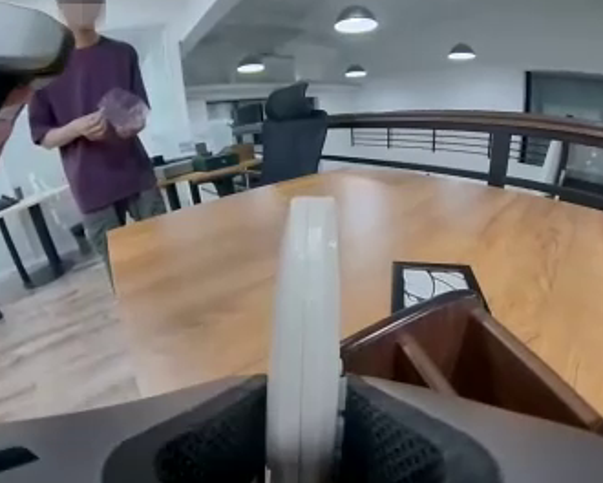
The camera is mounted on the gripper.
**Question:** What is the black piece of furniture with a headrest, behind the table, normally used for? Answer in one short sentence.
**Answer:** It is an office chair, normally used for sitting at a desk.

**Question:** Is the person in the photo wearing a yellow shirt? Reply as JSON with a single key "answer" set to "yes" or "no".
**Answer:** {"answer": "no"}

**Question:** What's the distance from my viewpoint to pixel (116, 28) (feet)? Roughly is fine. Leave out the unit.
**Answer:** 8

**Question:** Need to know the nearer one: pixel (375, 225) or the dark brown wooden container seen at (481, 359).
**Answer:** dark brown wooden container seen at (481, 359)

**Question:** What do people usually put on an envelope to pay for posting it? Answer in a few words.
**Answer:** A postage stamp

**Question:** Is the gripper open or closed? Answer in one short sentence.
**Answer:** The gripper is closed around a slim white object.

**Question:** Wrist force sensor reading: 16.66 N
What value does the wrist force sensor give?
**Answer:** 16.66 N

**Question:** how much further is pixel (227, 139) than pixel (289, 132) from the cam
Give it in feet. Roughly is fine. Leave out the unit.
**Answer:** 2

